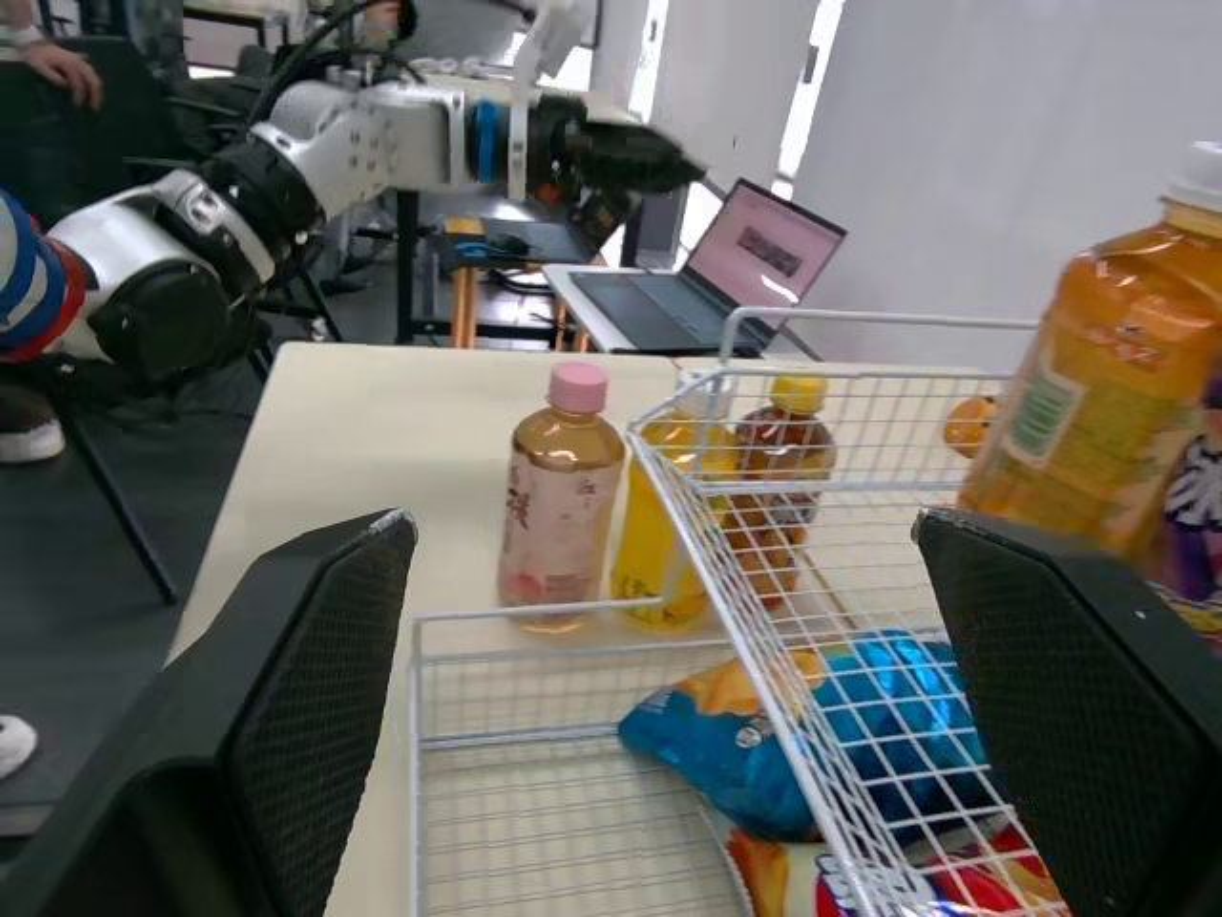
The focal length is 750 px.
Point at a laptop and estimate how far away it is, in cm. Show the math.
Location: (760, 256)
Edges: (617, 328), (815, 216)
Size in pixels = √((815 − 617)² + (328 − 216)²) = 227 px
True size ≈ 37.9 cm
Depth = focal length × true size / size in pixels = 750 × 37.9 / 227 = 125.2 cm
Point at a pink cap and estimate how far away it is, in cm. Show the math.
Location: (579, 383)
Edges: (550, 383), (606, 390)
Size in pixels = √((606 − 550)² + (390 − 383)²) = 56 px
True size ≈ 3.0 cm
Depth = focal length × true size / size in pixels = 750 × 3.0 / 56 = 40.2 cm
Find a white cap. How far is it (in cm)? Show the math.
Location: (1194, 186)
Edges: (1193, 146), (1193, 205)
Size in pixels = 205 − 146 = 59 px
True size ≈ 1.8 cm
Depth = focal length × true size / size in pixels = 750 × 1.8 / 59 = 22.9 cm
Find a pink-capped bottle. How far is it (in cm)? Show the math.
Location: (566, 463)
Edges: (550, 604), (578, 363)
Size in pixels = √((578 − 550)² + (604 − 363)²) = 243 px
True size ≈ 13.6 cm
Depth = focal length × true size / size in pixels = 750 × 13.6 / 243 = 42.0 cm
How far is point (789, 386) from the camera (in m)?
0.421
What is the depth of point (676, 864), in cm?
32.7
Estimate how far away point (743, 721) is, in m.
0.292
